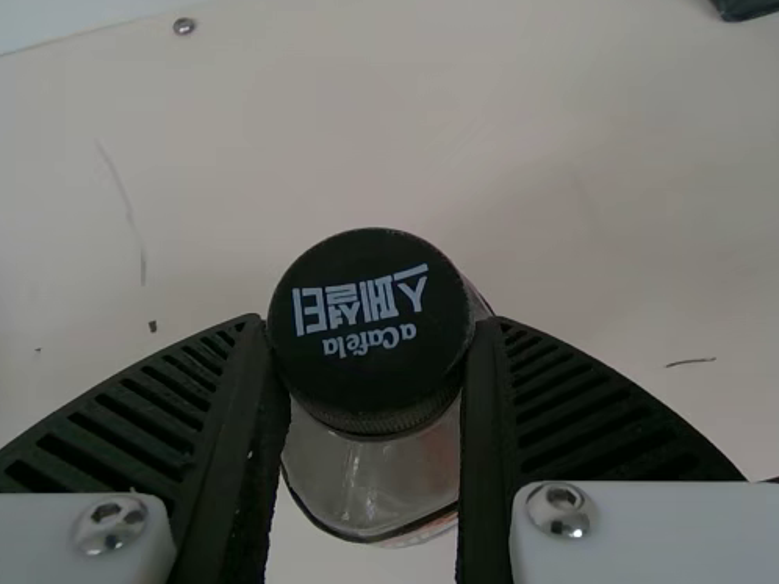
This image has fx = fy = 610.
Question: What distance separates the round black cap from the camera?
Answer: The camera sees the round black cap at a depth of 117 millimeters.

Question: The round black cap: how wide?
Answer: A grasp on the round black cap requires a jaw opening of about 39 millimeters.

